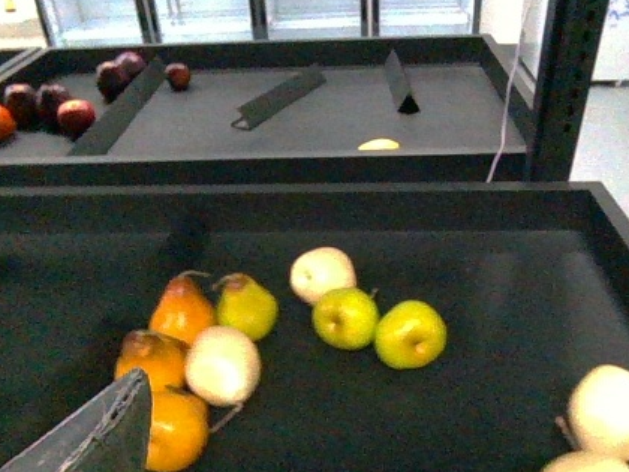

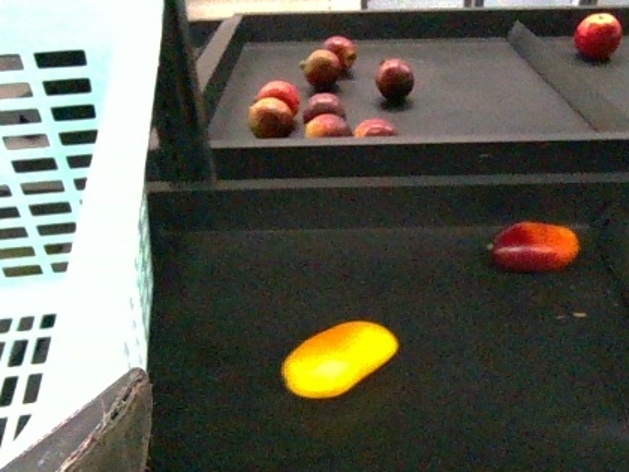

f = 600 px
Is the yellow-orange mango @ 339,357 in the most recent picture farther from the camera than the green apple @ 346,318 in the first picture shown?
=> no
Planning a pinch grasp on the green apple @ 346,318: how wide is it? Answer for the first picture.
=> 7.6 cm
